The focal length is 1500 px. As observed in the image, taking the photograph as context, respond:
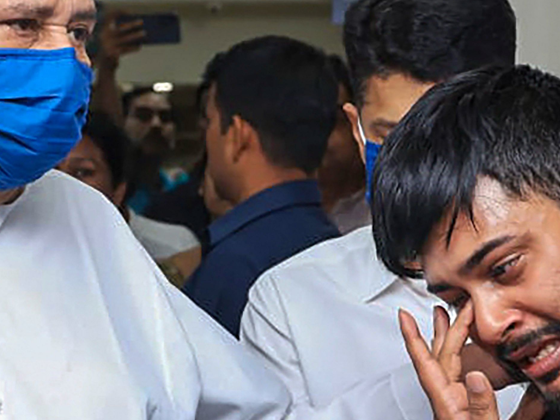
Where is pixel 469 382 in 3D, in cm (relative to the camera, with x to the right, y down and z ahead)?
(19, 17, 153)

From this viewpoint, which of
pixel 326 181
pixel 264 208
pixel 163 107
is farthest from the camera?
pixel 163 107

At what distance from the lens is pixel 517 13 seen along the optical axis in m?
3.32

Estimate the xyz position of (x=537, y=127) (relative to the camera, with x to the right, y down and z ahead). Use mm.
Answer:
(256, -82, 1547)

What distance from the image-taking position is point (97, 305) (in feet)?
6.01

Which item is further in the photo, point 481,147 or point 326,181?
point 326,181

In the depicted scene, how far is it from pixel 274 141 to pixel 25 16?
1.49m

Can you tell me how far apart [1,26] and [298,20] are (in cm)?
942

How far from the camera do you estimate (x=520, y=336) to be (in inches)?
59.5

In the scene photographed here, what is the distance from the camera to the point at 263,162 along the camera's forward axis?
317 centimetres

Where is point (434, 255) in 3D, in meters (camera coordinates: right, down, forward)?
(0.16, 0.05, 1.55)

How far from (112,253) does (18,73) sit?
344mm

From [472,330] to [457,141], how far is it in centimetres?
19

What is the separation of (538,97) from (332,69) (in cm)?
219

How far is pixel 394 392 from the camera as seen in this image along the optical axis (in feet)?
6.41

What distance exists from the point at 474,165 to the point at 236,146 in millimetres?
1710

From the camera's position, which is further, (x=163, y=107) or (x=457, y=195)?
(x=163, y=107)

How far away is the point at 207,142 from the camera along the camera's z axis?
3.34 meters

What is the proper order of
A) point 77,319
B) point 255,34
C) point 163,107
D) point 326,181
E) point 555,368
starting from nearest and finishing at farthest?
1. point 555,368
2. point 77,319
3. point 326,181
4. point 163,107
5. point 255,34

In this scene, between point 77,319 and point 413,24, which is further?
point 413,24

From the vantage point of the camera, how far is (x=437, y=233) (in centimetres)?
154

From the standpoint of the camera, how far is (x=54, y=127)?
1.71 m

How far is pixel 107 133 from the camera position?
415 cm
